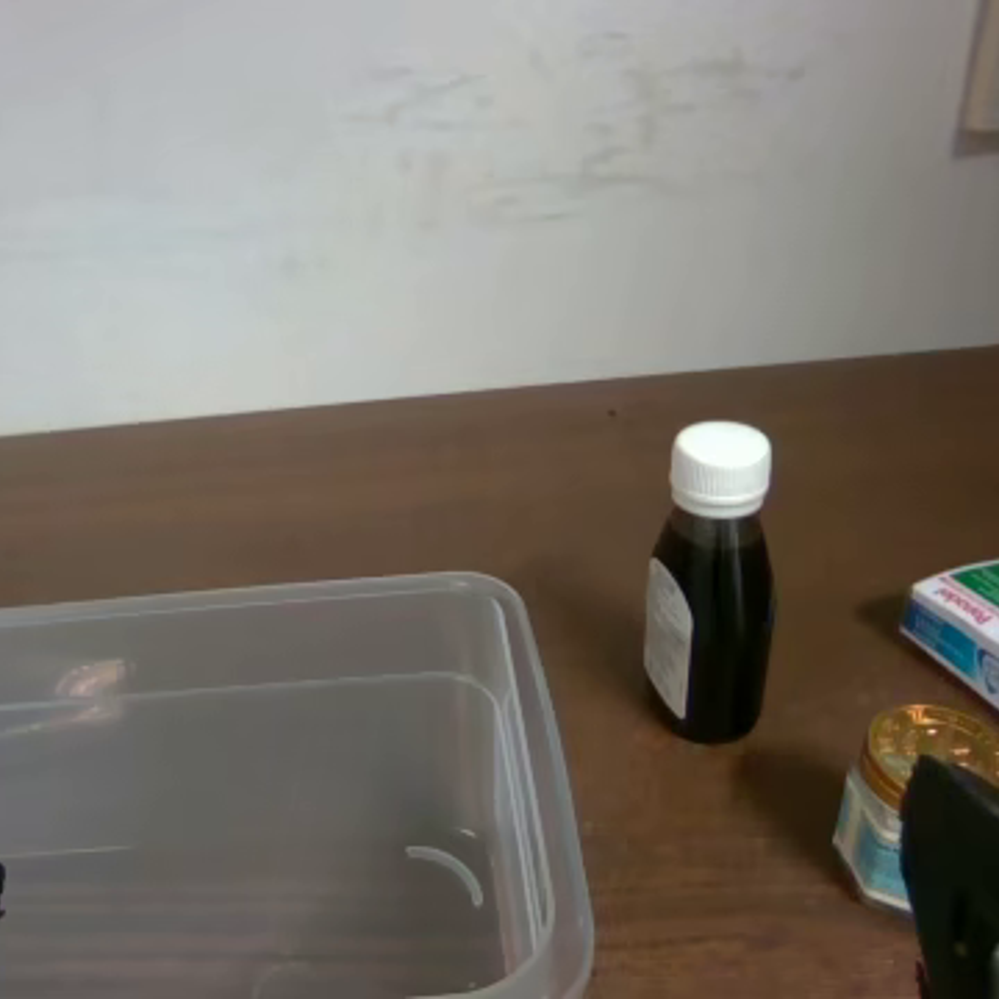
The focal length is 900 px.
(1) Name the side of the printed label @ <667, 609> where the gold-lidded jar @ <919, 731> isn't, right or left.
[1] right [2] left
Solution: 2
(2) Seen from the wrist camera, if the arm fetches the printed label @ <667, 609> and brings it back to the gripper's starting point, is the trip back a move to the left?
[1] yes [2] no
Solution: 1
